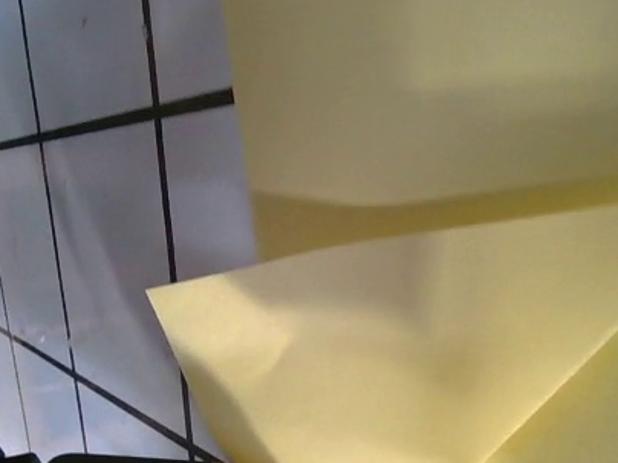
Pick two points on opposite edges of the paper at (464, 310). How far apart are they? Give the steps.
Physical span ≈ 3.9 cm
Edges: (452, 229), (487, 456)
Apparent span = sqrt((487 - 452)^2 + (456 - 229)^2) = 230 px
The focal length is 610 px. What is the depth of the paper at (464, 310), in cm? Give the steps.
Depth = focal length * physical span / apparent span = 610 * 3.9 / 230 = 10.3 cm
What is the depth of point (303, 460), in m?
0.113
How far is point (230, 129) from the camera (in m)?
0.140
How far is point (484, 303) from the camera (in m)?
0.095
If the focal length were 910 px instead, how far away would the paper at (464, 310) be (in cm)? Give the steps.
Depth = focal length * physical span / apparent span = 910 * 3.9 / 230 = 15.4 cm
